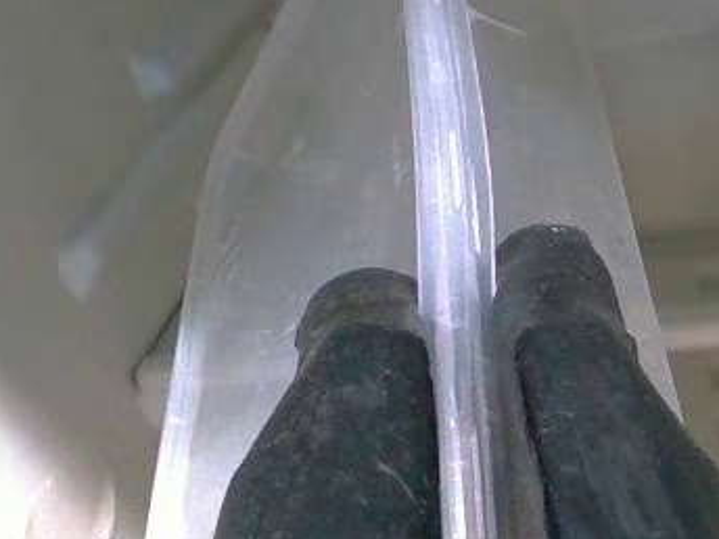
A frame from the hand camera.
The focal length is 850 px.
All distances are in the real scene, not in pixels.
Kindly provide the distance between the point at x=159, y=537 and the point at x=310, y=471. 12.3 centimeters
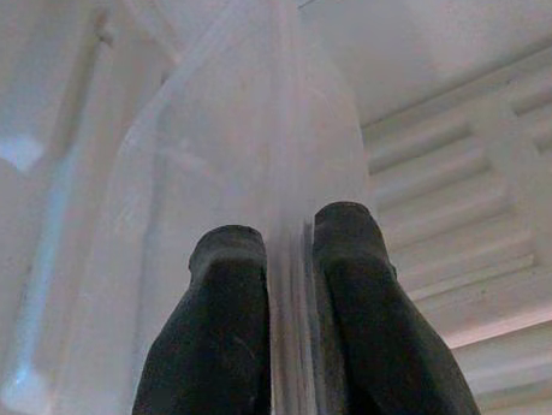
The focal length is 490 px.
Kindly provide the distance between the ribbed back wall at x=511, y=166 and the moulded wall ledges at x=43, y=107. 27.7 centimeters
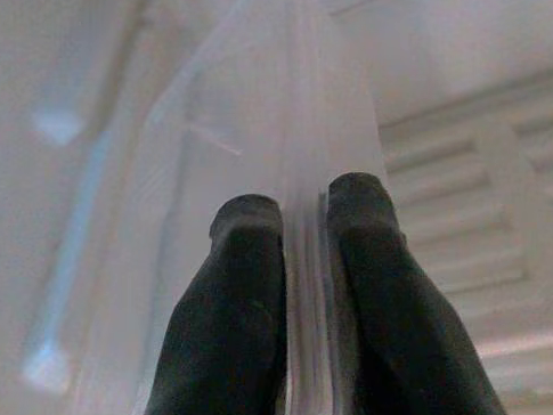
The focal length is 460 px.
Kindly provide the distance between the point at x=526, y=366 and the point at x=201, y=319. 26.0 centimeters
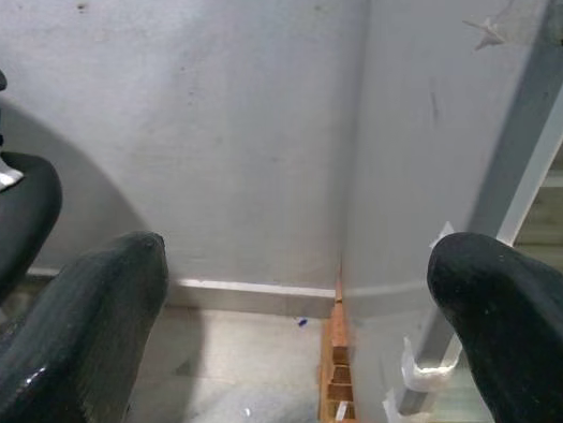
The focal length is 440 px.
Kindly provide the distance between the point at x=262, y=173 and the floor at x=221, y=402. 46.2 centimeters
